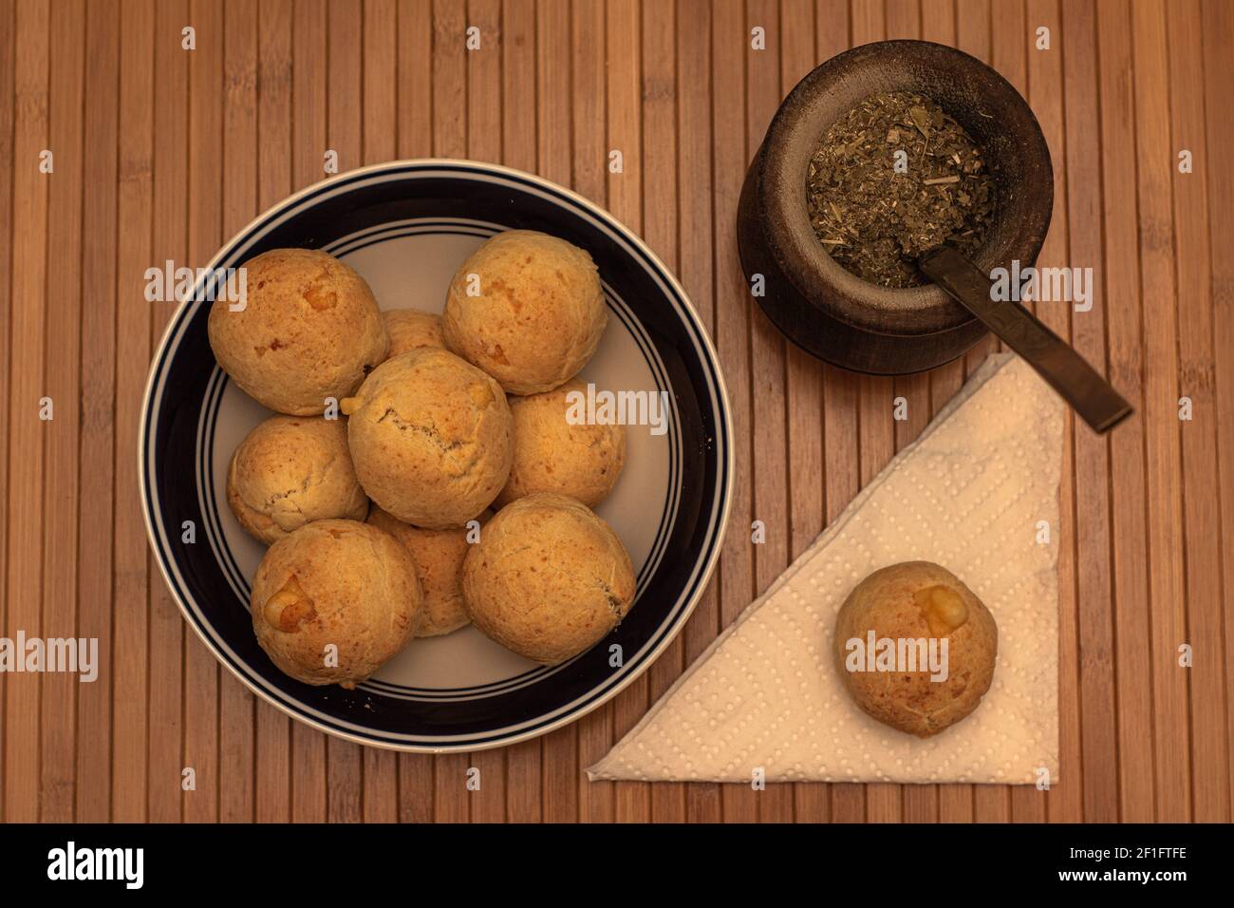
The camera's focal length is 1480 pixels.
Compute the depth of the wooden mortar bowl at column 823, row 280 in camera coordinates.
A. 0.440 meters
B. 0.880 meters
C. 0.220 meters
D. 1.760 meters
A.
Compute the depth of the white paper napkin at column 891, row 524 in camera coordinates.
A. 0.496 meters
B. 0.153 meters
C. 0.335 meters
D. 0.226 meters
A.
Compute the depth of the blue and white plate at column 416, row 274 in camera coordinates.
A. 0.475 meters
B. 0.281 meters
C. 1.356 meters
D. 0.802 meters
A.
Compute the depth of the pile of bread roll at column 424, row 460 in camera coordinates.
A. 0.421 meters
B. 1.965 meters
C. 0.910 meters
A.
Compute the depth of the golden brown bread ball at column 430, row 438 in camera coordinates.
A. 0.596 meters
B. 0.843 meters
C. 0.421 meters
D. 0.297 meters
C.
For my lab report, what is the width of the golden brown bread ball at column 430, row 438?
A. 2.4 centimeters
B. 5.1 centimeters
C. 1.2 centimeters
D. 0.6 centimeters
B.
